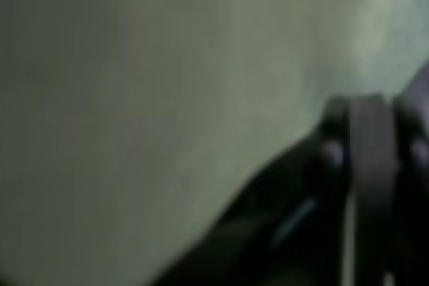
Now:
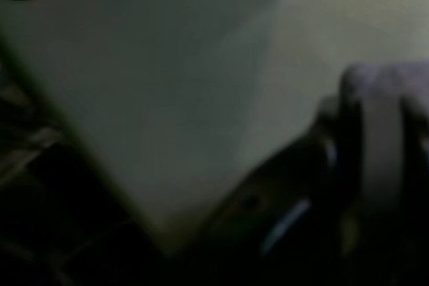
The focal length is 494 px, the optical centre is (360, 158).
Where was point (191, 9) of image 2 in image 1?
out of view
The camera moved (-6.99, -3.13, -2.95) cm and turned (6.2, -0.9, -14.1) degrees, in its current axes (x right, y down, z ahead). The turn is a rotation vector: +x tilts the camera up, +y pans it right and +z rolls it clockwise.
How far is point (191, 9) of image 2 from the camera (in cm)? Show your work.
Match in image 1: out of view, so can't triangulate
Estimated depth ≈ 19.8 cm
